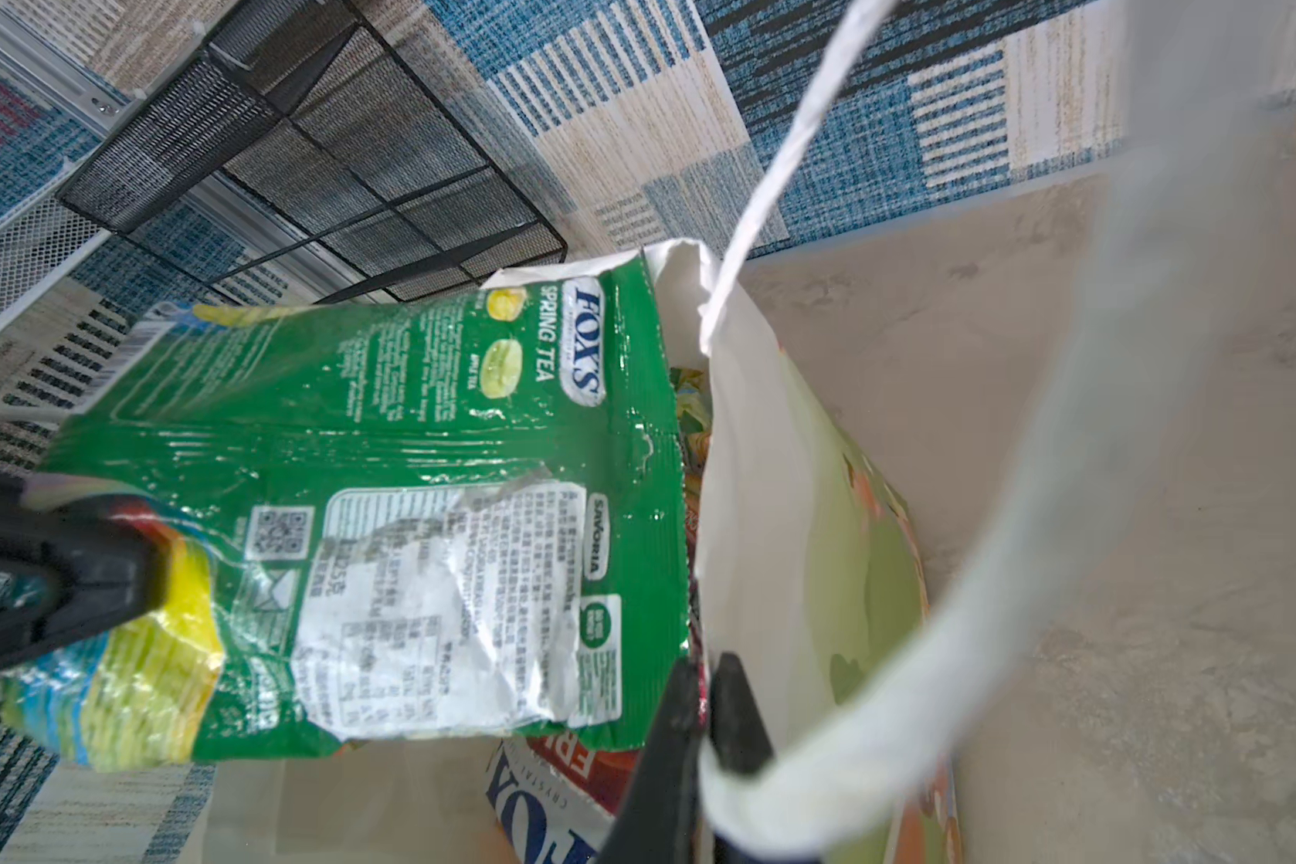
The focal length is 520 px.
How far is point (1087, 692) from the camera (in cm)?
26.1
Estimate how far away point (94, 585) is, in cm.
10.9
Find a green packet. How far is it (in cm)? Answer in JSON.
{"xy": [398, 482], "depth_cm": 13.0}
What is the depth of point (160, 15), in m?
0.484
